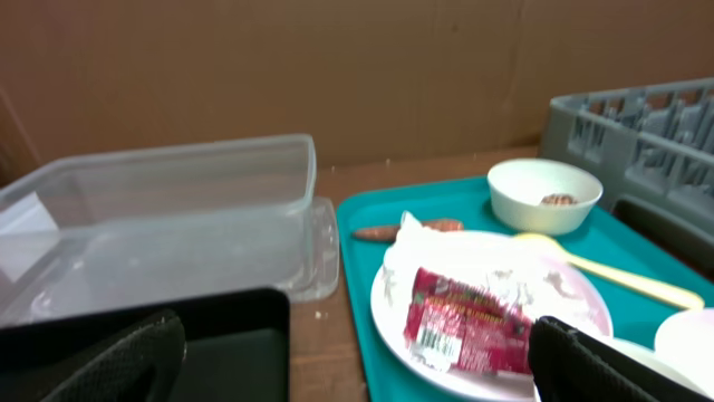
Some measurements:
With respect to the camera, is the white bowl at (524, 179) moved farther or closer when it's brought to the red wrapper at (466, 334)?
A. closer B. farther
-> A
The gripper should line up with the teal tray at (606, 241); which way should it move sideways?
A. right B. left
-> A
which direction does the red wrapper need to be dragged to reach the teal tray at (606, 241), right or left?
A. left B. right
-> B
